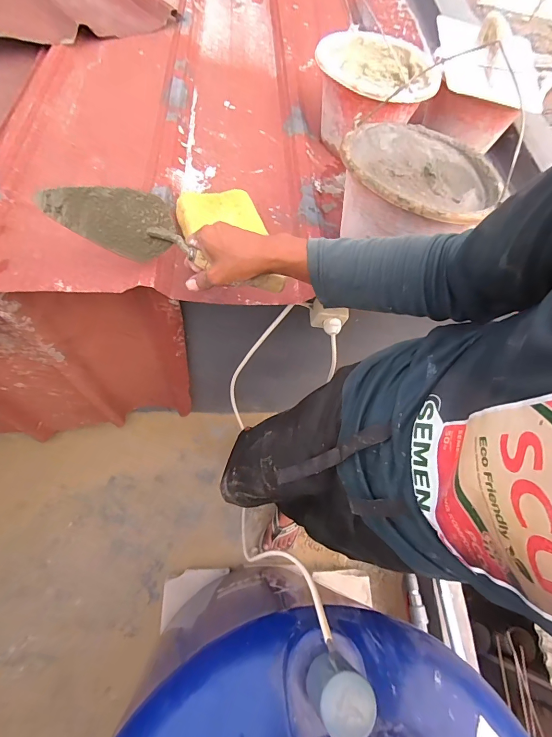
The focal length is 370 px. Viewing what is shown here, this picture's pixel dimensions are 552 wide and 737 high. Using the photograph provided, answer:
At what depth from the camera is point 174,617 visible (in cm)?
102.7

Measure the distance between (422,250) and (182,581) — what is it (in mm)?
1113

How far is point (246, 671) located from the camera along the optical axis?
1.488 ft

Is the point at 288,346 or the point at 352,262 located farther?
the point at 288,346

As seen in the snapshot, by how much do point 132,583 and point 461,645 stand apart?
0.981 metres

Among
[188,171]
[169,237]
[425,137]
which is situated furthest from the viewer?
[188,171]

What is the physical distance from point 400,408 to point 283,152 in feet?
2.005

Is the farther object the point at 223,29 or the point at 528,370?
the point at 223,29

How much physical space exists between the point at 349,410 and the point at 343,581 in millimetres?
919

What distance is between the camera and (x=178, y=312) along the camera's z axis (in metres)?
0.707

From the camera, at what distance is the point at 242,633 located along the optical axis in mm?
498

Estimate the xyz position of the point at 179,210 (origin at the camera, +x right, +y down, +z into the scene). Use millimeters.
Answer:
(-156, -256, 591)

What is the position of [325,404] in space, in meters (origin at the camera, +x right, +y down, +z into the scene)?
(0.081, 0.059, 0.600)

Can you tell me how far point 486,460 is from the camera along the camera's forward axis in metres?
0.257

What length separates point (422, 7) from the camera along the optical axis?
3.960 feet

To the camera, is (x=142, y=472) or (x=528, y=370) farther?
(x=142, y=472)

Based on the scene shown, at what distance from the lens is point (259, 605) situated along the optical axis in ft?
3.148

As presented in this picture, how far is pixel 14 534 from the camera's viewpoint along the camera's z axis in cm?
111.5

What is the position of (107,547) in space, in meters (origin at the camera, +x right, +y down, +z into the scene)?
(-0.523, 0.555, 1.134)

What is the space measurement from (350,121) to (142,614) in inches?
55.03

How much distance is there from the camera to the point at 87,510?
115.9cm

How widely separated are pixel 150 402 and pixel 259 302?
0.755m

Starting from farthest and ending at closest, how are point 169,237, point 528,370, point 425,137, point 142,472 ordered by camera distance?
point 142,472 → point 425,137 → point 169,237 → point 528,370
